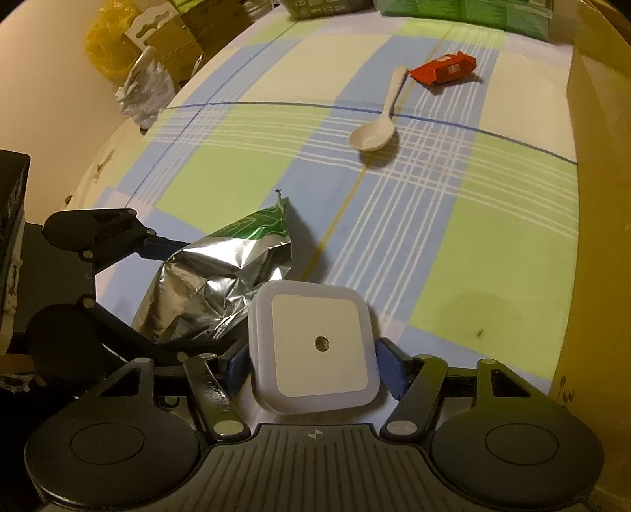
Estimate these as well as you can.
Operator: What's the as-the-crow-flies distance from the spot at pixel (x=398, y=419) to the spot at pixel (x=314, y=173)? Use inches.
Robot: About 8.2 in
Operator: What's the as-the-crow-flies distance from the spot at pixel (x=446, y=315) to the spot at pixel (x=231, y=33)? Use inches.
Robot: About 53.2 in
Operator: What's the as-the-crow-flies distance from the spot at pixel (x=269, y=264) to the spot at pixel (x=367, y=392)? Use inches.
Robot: About 3.2 in
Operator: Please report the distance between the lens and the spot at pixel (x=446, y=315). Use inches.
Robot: About 6.2 in
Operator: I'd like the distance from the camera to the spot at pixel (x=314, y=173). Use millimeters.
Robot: About 232 mm
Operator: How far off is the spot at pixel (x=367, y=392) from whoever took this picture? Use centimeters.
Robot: About 11.9 cm
